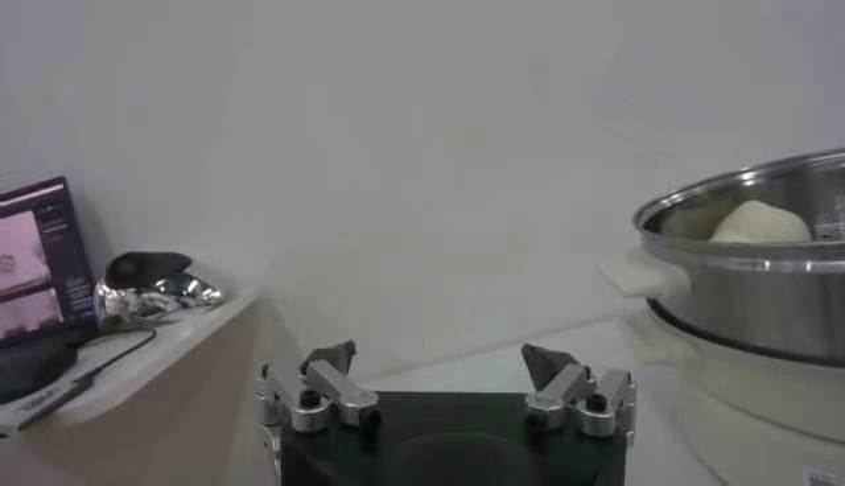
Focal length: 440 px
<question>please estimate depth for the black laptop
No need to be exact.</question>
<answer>~27 in</answer>
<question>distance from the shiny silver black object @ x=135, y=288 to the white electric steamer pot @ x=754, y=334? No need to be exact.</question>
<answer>~29 in</answer>
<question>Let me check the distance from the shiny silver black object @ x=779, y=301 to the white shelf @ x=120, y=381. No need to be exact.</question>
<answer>~21 in</answer>
